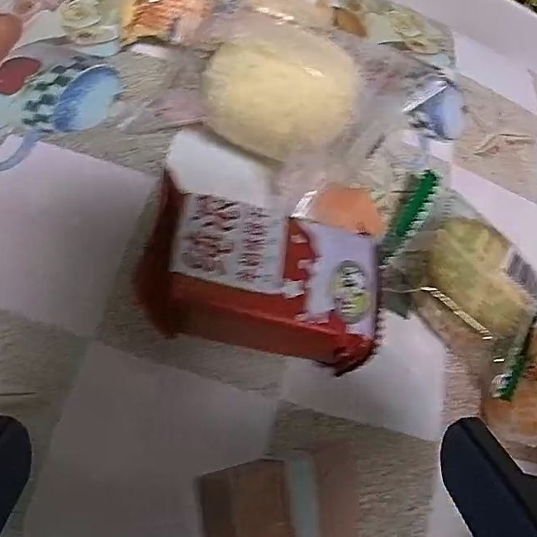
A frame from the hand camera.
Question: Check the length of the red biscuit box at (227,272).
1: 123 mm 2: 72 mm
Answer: 2: 72 mm

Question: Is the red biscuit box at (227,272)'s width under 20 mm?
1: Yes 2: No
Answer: 2: No

